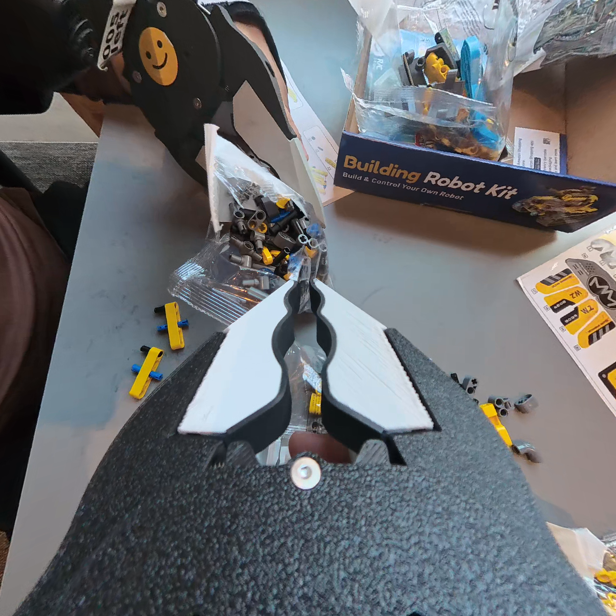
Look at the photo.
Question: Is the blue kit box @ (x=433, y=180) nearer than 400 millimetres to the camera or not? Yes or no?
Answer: yes

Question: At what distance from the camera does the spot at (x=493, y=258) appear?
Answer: The camera is 238 millimetres from the spot at (x=493, y=258).

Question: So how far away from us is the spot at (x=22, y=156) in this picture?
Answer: Looks like 1021 millimetres.

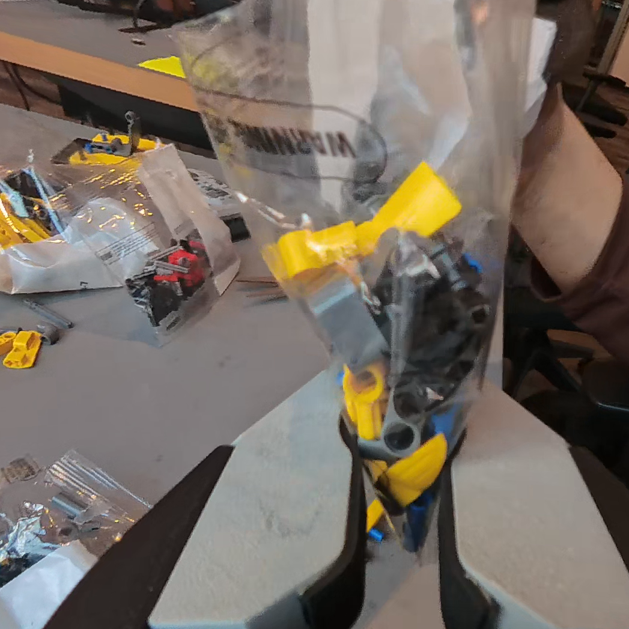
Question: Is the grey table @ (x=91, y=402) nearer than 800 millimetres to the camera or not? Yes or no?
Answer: yes

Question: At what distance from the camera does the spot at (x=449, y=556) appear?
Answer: The camera is 66 millimetres from the spot at (x=449, y=556).

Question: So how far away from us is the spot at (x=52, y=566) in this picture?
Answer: Looks like 175 millimetres.

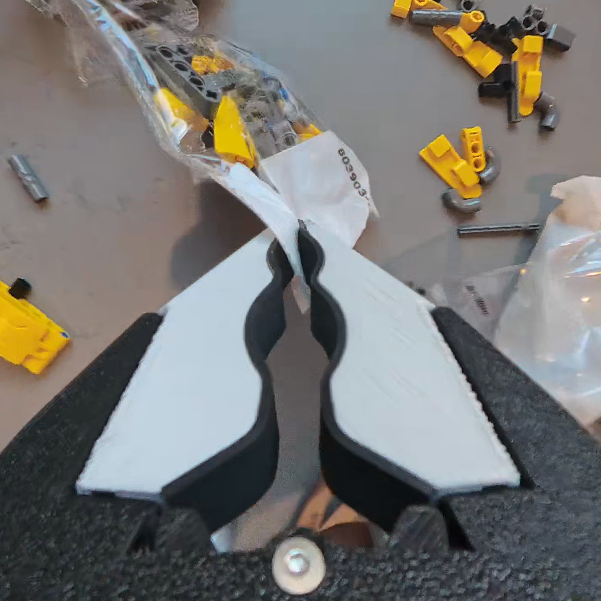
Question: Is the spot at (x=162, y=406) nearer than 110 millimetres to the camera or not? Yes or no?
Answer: yes

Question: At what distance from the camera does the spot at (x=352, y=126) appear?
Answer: The camera is 237 millimetres from the spot at (x=352, y=126).

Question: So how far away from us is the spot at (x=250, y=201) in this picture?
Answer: Looks like 129 millimetres.

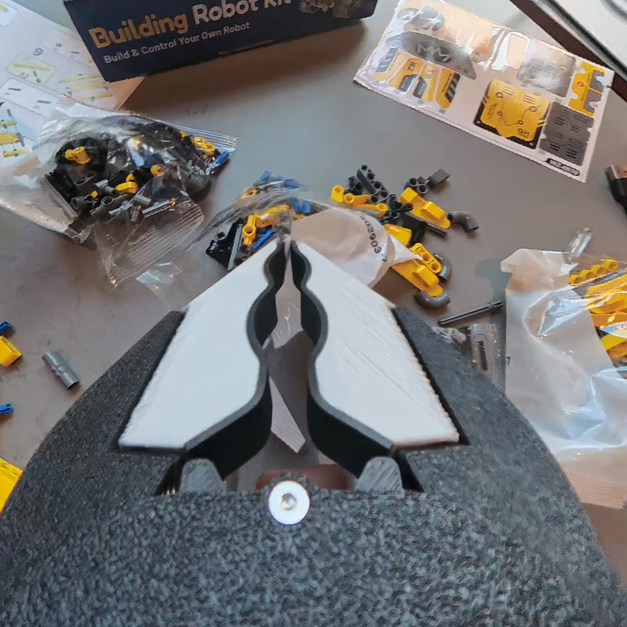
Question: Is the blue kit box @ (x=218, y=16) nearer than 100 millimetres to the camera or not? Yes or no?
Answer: no

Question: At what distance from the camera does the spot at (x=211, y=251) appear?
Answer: The camera is 206 millimetres from the spot at (x=211, y=251).

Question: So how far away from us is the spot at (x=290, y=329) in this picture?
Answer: Looks like 172 millimetres.

